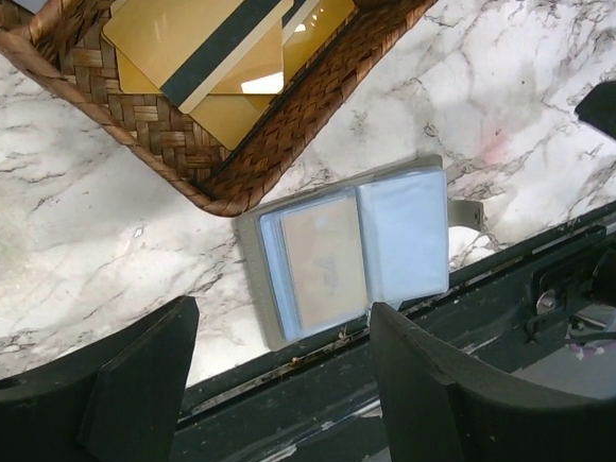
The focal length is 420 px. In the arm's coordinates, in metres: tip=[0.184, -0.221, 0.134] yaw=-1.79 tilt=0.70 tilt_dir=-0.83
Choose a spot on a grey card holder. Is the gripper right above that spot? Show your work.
Grey card holder: at (335, 249)
Spot straight below the gripper: (200, 234)
Offset right in the picture ~ 0.087 m
Offset up in the picture ~ -0.018 m
Picture right, in the arm's axes = (cos(yaw), sin(yaw)) = (cos(-1.79), sin(-1.79)) = (-0.217, -0.976)
Picture up, in the arm's axes = (-sin(yaw), cos(yaw)) = (0.976, -0.217)
Move = offset right * picture right + offset up * picture up = 0.087 * (-0.217, -0.976) + (-0.018) * (0.976, -0.217) = (-0.036, -0.081) m
Target = tip + move = (0.184, -0.221) + (-0.036, -0.081) = (0.148, -0.302) m
Distance to move = sqrt((-0.036)**2 + (-0.081)**2) = 0.089 m
Lined up (within 0.02 m)? 0.089 >= 0.02, so no
